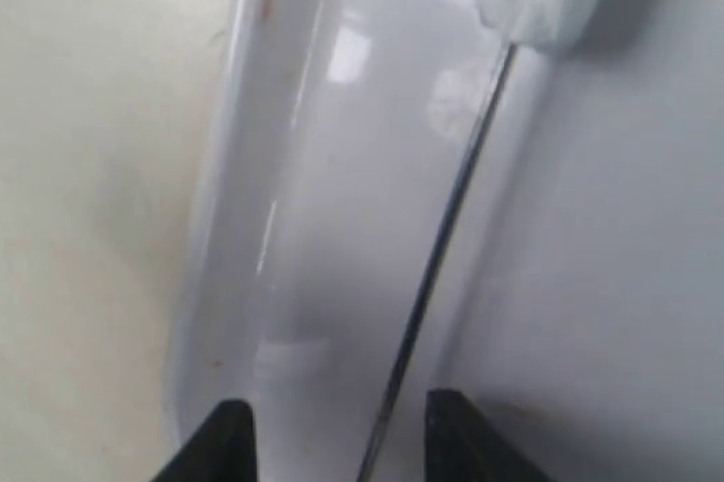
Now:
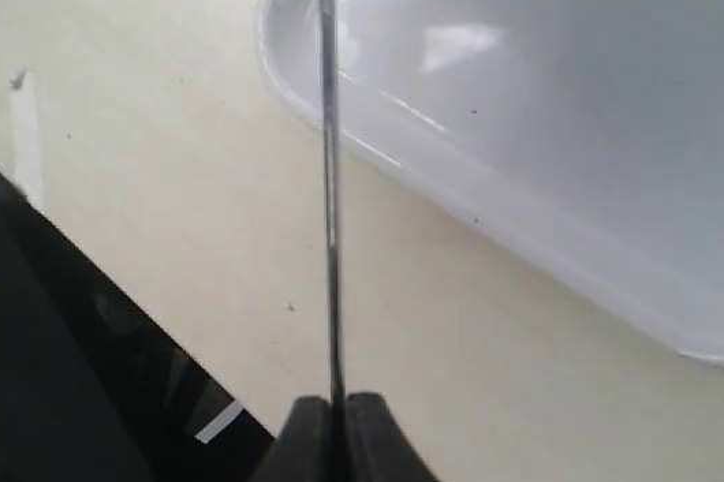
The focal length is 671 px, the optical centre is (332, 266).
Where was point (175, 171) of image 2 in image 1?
out of view
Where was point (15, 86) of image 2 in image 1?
out of view
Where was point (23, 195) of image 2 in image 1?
out of view
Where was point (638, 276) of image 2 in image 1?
out of view
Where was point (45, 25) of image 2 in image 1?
out of view
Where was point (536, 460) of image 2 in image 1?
out of view
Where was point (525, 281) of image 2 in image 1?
out of view
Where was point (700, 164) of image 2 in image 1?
out of view
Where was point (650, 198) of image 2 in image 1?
out of view
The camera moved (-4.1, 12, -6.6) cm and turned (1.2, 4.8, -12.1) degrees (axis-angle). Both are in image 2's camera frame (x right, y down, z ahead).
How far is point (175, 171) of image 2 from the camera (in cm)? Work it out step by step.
In image 1: out of view, so can't triangulate
Depth by eye ~ 28.1 cm
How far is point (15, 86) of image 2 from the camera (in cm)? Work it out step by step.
In image 1: out of view, so can't triangulate
Depth by eye ~ 33.4 cm
